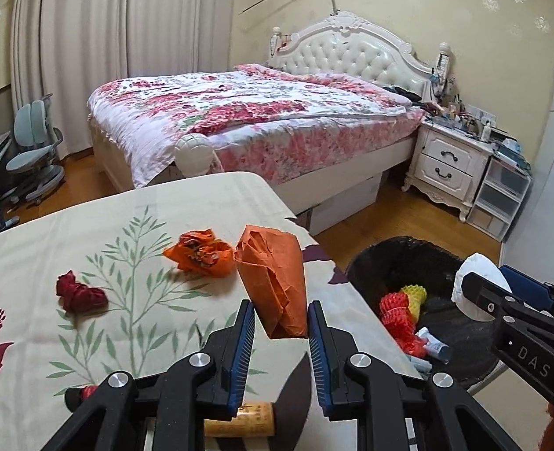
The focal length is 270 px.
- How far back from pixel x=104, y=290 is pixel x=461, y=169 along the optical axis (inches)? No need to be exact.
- 49 inches
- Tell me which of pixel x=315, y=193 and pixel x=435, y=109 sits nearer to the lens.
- Pixel x=315, y=193
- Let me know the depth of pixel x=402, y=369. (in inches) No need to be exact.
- 7 inches
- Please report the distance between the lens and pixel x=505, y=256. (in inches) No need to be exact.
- 46 inches
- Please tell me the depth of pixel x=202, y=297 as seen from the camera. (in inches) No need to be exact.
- 9 inches
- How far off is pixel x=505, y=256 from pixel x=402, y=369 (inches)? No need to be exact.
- 63 inches
